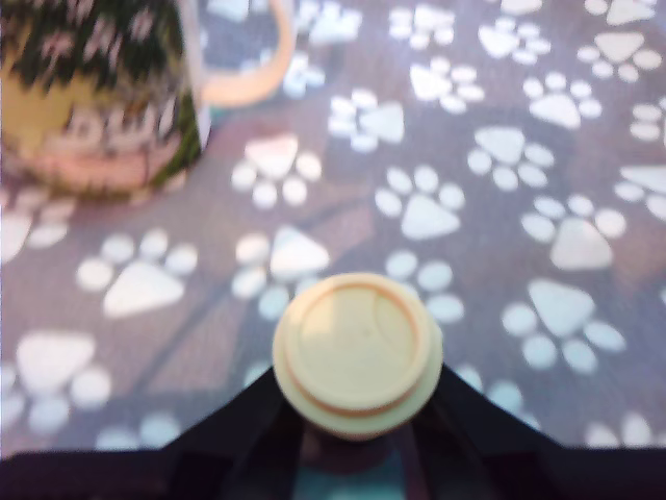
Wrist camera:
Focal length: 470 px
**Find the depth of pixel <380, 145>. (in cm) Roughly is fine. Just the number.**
18

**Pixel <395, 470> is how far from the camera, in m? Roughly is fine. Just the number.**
0.12

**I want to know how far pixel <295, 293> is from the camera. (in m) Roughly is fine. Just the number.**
0.15

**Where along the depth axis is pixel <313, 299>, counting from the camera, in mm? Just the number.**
104

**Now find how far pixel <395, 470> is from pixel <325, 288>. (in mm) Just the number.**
55

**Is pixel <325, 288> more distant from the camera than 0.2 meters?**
no

